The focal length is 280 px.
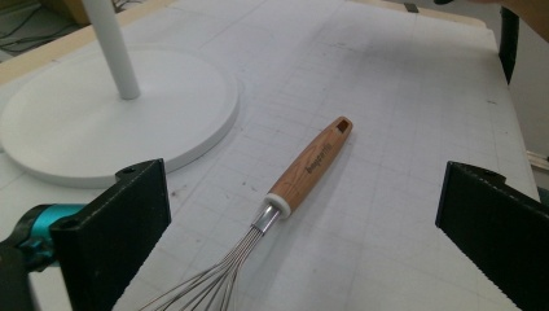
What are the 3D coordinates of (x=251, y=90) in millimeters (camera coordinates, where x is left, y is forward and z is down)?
(23, 307, -71)

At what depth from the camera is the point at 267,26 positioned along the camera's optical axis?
425 millimetres

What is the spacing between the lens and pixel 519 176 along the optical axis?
0.773ft

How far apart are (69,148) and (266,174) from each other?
6.11 inches

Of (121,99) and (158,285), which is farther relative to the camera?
(121,99)

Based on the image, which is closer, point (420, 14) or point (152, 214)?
point (152, 214)

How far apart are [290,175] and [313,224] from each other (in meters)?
0.04

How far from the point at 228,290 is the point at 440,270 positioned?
0.435ft

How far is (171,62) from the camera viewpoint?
31.7cm

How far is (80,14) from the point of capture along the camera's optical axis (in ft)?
5.74

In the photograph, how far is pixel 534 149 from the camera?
119.7 centimetres

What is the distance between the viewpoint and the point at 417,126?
0.905 feet

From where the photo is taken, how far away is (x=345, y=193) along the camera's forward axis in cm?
21.4

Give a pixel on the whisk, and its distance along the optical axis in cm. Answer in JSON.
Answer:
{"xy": [311, 166], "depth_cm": 20.4}

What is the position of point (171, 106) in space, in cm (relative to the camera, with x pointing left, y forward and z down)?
(9.5, 26.1, -4.4)

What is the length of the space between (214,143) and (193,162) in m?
0.03

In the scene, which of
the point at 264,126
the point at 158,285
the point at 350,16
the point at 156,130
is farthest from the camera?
the point at 350,16

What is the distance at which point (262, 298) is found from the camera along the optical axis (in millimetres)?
158
